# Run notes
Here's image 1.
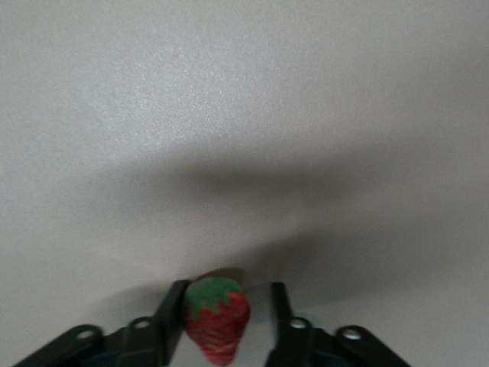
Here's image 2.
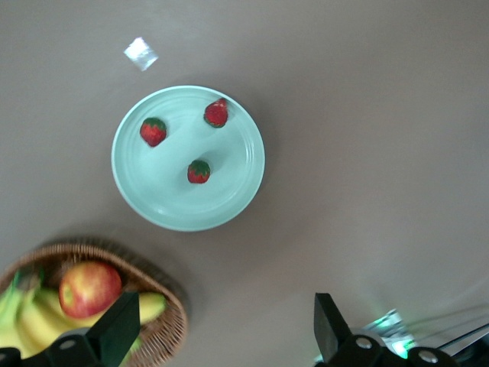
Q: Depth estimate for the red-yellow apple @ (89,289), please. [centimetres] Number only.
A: 38.2
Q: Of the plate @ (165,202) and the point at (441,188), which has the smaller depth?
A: plate @ (165,202)
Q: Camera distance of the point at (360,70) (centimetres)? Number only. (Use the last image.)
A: 41.1
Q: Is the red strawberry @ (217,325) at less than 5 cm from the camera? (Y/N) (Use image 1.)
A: N
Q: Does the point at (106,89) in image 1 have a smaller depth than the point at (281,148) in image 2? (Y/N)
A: Y
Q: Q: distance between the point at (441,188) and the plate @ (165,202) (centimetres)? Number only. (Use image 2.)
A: 46.0
